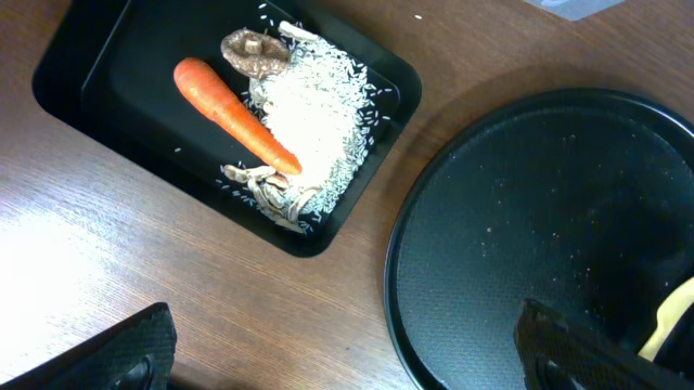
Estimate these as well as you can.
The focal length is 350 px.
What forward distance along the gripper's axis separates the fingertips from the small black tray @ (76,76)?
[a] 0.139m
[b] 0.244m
b
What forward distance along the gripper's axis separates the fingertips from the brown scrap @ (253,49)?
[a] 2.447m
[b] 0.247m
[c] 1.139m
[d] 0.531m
b
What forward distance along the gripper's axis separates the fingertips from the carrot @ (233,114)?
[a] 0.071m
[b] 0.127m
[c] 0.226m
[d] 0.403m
c
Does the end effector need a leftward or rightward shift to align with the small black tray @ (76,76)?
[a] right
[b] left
b
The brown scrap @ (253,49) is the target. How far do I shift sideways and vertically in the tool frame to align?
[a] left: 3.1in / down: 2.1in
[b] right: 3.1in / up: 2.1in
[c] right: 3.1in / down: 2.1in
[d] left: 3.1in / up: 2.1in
d
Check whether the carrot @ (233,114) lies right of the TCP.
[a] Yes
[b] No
b
